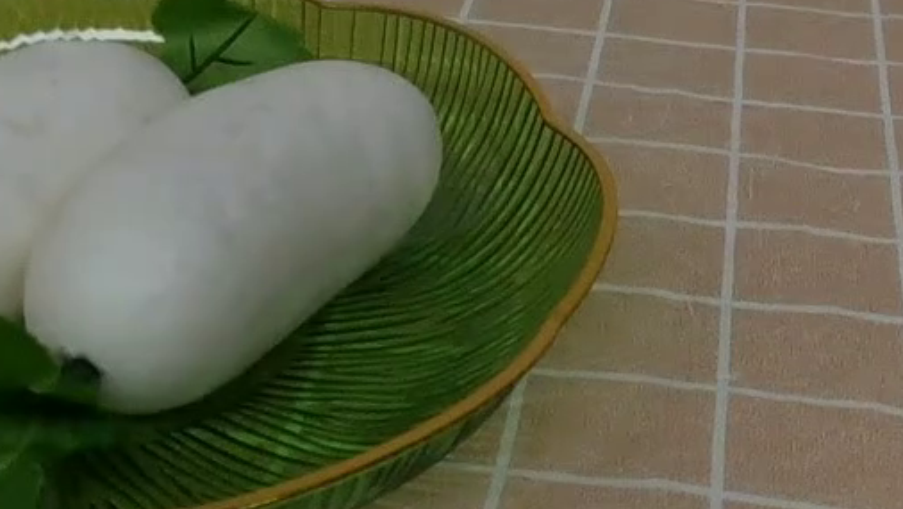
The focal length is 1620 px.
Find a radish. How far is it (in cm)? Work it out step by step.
Pixel: (265, 188)
Endpoints: (151, 120), (310, 315)
Apparent size = √((310 − 151)² + (315 − 120)²) = 252 px
True size ≈ 5.2 cm
Depth = focal length × true size ÷ apparent size = 1620 × 5.2 ÷ 252 = 33.4 cm
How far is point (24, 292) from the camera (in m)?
0.326
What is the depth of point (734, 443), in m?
0.348
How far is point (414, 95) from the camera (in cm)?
37.2
